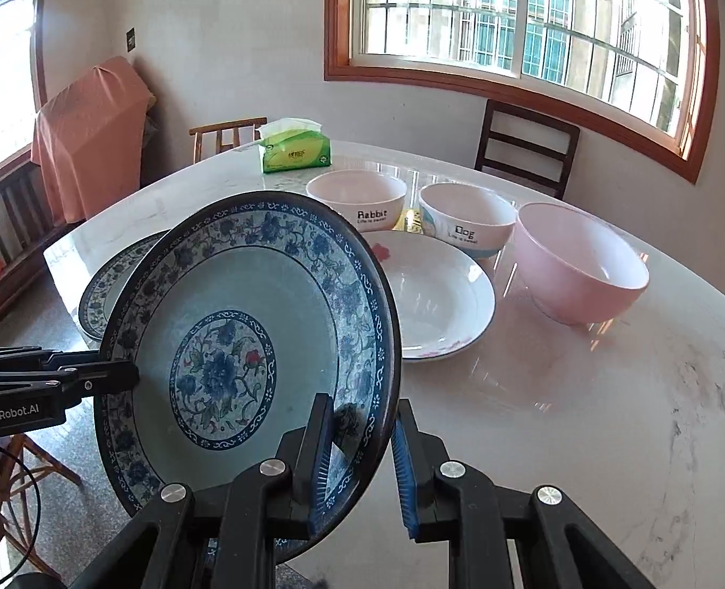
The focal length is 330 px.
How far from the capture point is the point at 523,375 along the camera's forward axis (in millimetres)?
238

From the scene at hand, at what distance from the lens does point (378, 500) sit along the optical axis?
0.544ft

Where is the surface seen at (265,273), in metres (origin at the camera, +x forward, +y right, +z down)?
(0.163, -0.049, -0.011)

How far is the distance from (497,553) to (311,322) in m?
0.12

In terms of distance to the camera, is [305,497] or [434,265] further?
[434,265]

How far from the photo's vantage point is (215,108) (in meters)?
1.56

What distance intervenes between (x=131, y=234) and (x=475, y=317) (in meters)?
0.50

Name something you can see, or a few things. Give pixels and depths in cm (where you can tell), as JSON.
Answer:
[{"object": "white marble table", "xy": [600, 414], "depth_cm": 20.5}, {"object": "Rabbit bowl", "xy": [355, 199]}, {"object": "pink bowl", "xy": [578, 262]}, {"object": "held plate", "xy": [234, 302], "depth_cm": 16.4}, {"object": "Dog bowl", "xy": [468, 220]}, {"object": "white floral plate", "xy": [435, 302], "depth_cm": 30.4}]

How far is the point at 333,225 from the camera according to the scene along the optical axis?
148 mm

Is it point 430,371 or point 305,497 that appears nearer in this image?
point 305,497

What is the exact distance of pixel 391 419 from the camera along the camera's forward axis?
0.323ft

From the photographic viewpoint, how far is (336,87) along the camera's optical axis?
1.21m

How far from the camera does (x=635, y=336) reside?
0.27m

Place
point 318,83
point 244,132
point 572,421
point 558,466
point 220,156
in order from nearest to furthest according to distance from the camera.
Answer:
point 558,466 → point 572,421 → point 220,156 → point 318,83 → point 244,132

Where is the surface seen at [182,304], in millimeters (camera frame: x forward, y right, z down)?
(173, -106, 4)

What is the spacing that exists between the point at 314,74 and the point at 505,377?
4.819ft

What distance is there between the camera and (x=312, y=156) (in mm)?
582

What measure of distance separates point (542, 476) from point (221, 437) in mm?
202
